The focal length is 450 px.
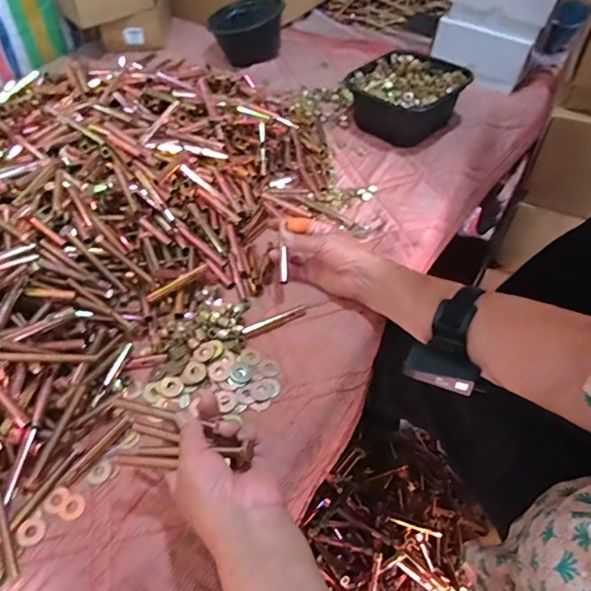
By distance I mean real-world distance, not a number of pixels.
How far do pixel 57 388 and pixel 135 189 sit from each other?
11.45 inches

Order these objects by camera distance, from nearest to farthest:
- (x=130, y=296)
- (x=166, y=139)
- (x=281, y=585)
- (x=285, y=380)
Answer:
(x=281, y=585) → (x=285, y=380) → (x=130, y=296) → (x=166, y=139)

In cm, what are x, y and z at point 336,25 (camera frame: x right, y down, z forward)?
(9.0, -61.8, 108.9)

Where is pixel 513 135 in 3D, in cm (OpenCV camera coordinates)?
(37.9, -27.5, 82.8)

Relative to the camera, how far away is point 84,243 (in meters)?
0.546

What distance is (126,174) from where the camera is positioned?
606mm

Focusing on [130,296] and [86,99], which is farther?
[86,99]

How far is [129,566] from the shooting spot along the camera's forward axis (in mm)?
361

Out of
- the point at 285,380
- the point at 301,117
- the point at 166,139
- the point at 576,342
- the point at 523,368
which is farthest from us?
the point at 301,117

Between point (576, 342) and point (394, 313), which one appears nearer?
point (576, 342)

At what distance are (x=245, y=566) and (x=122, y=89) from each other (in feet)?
2.152

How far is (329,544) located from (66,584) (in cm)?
39.0

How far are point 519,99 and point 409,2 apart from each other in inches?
16.76

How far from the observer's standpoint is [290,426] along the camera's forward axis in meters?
0.448

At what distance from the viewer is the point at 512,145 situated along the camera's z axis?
2.734 feet

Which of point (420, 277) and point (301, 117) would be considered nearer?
point (420, 277)

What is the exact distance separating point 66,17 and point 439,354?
1035 mm

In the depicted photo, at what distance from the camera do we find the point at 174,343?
0.502m

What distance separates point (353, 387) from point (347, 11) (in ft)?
3.192

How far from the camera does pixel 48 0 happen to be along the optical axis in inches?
36.24

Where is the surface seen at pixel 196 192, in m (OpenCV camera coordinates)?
(-0.141, -0.144, 0.641)

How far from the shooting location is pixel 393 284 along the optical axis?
0.507 meters

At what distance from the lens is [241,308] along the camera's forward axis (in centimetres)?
53.9
